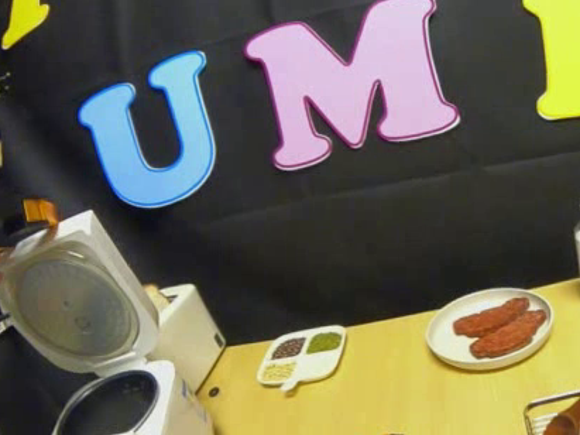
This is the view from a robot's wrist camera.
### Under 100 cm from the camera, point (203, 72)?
yep

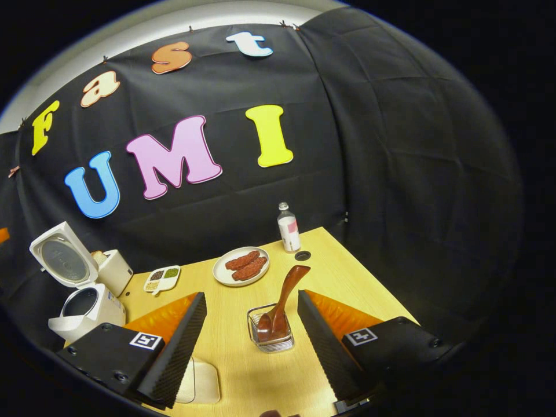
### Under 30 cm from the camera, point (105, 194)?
nope

